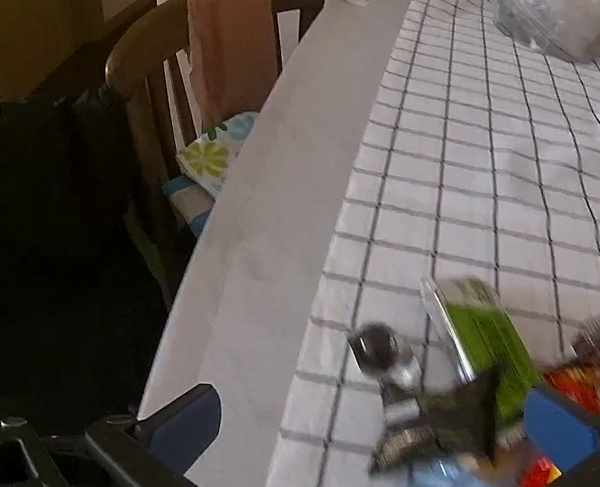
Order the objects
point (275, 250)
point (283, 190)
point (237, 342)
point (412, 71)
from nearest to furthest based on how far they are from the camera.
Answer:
point (237, 342), point (275, 250), point (283, 190), point (412, 71)

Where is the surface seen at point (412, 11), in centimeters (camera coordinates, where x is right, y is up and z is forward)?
(16.2, 36.3, 67.3)

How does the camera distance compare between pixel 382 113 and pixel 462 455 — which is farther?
pixel 382 113

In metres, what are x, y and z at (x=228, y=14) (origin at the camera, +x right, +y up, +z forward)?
(-0.121, 0.356, 0.691)

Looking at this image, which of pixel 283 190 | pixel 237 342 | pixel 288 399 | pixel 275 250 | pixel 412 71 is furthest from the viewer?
pixel 412 71

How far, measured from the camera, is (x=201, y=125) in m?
0.797

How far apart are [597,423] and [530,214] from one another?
319 millimetres

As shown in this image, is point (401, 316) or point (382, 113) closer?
point (401, 316)

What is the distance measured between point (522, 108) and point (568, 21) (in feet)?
0.741

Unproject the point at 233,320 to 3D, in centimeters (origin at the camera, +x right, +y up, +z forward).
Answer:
(-4.3, -4.8, 30.4)

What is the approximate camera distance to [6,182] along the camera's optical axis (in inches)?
18.94

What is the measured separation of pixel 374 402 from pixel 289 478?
0.219 feet

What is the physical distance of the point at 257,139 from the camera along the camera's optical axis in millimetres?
439

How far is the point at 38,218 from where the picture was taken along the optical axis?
51.8 centimetres

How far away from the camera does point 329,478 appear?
233 mm

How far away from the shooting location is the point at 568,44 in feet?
1.944

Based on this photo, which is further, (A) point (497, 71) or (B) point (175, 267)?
(B) point (175, 267)

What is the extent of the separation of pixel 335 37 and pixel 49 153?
15.49 inches

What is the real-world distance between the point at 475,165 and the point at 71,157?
47.2 cm

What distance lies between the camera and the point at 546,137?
1.483 ft

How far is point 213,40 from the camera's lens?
2.303ft

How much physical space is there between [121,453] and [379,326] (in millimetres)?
227

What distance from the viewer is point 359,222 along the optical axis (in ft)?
1.187
